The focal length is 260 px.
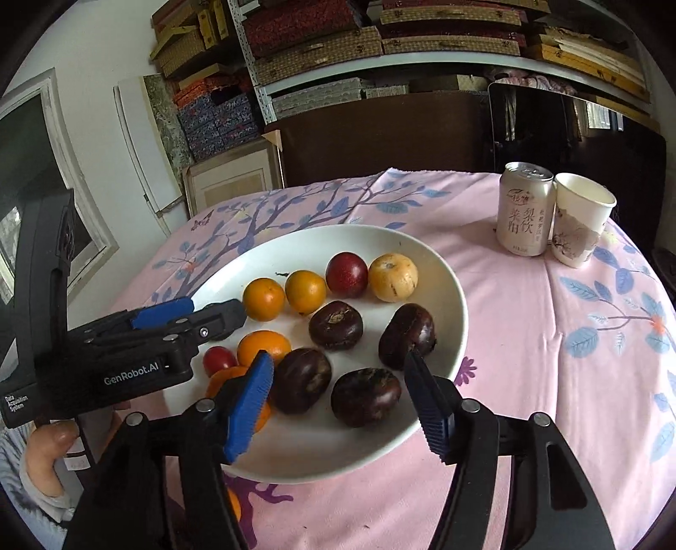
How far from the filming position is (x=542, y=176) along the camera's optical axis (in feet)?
0.582

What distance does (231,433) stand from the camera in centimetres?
6.5

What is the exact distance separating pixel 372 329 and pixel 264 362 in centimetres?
11.4

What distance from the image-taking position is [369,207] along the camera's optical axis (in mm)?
362

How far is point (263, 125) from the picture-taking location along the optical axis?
1.039m

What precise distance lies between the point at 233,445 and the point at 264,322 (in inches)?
7.09

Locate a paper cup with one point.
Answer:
(581,220)

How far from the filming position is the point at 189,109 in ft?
3.348

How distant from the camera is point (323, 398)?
167 millimetres

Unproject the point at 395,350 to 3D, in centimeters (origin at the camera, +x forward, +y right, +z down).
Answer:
(15.4, 3.4, 3.7)

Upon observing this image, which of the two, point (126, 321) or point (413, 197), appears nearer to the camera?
point (126, 321)

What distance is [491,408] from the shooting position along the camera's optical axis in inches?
5.34

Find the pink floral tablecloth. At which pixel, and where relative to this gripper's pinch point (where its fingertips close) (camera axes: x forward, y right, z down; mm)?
(549,338), offset (24, 164, 3)

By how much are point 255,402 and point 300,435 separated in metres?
0.080

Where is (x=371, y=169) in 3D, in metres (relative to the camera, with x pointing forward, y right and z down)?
(0.968, 0.125, -0.481)

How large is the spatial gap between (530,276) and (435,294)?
0.113 m

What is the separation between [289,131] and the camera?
95.9 centimetres

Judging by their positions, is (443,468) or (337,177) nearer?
(443,468)

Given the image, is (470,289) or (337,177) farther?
(337,177)
